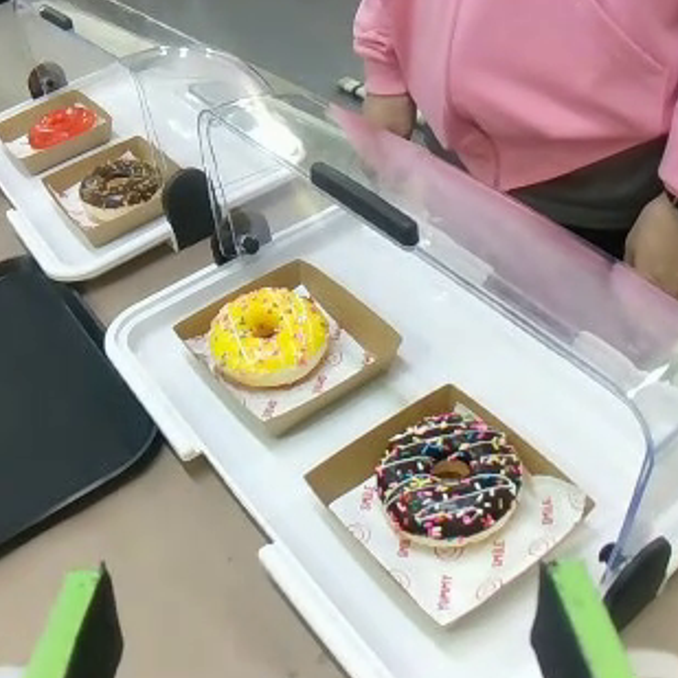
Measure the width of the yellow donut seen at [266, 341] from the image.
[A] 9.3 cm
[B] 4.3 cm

A

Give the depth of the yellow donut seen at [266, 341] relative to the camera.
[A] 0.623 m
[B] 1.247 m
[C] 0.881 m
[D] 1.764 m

A

